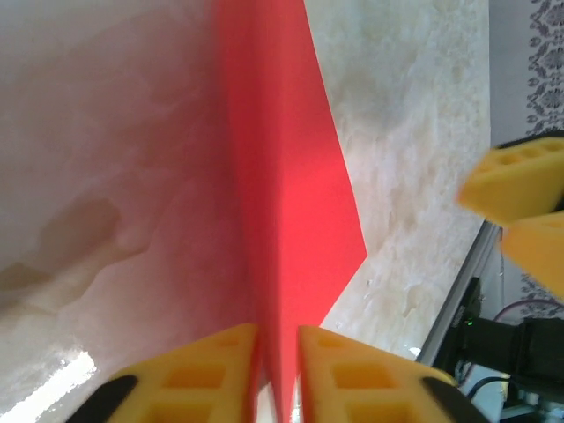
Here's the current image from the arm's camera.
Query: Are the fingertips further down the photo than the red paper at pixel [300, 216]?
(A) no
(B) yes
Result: (B) yes
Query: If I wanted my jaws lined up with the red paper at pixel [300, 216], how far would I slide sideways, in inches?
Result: Right: 0.5 inches
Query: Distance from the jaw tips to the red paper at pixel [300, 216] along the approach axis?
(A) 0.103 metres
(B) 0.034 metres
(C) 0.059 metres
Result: (A) 0.103 metres
